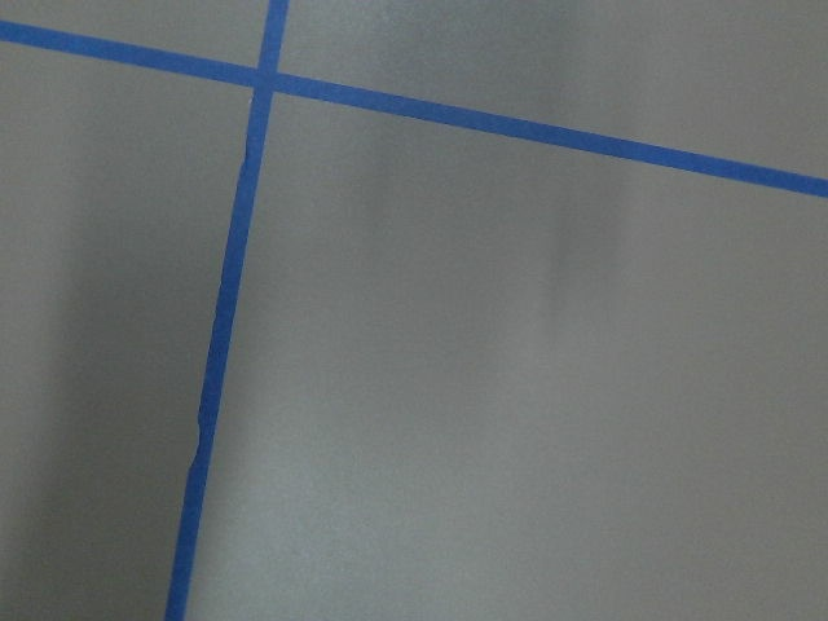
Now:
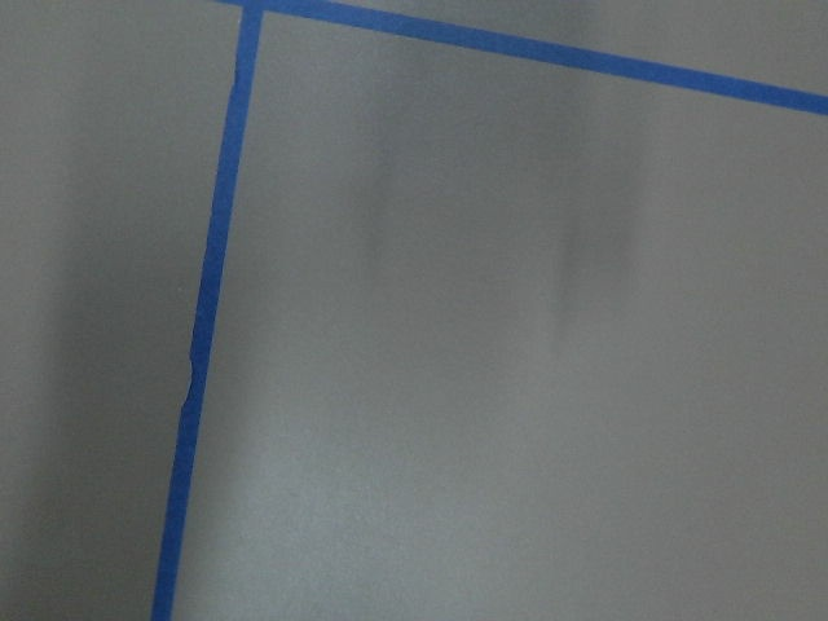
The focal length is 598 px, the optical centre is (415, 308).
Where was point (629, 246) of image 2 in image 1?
[616, 314]
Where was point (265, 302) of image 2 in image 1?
[270, 366]
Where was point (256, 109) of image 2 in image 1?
[265, 183]
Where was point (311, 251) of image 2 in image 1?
[314, 318]
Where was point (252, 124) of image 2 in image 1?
[261, 198]
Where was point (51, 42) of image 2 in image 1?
[69, 118]
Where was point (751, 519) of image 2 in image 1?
[732, 575]
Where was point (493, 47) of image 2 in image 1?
[489, 127]
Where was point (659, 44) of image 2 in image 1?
[644, 126]
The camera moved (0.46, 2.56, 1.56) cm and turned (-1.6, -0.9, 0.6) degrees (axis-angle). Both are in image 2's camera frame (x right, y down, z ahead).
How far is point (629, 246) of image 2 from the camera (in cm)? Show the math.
Same point in image 1: (616, 314)
Lens distortion: small
Corrected for the turn = (616, 314) rotated by (1.6, 0.9, -0.6) degrees = (627, 295)
Shift in y = 295 − 246 = 49 px
Pixels from centre = 295 − 308 = -13 px
Depth = (focal length × move down − pixels from centre × move ahead) ÷ shift = (598 × 2.56 − (-13) × 1.56) ÷ 49 = (1530.88 − (-20.28)) ÷ 49 = 1551.16 ÷ 49 = 31.7 cm
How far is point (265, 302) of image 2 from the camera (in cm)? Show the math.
Same point in image 1: (270, 366)
Lens distortion: small
Corrected for the turn = (270, 366) rotated by (1.6, 0.9, -0.6) degrees = (281, 350)
Shift in y = 350 − 302 = 48 px
Pixels from centre = 350 − 308 = 42 px
Depth = (focal length × move down − pixels from centre × move ahead) ÷ shift = (598 × 2.56 − 42 × 1.56) ÷ 48 = (1530.88 − 65.52) ÷ 48 = 1465.36 ÷ 48 = 30.5 cm
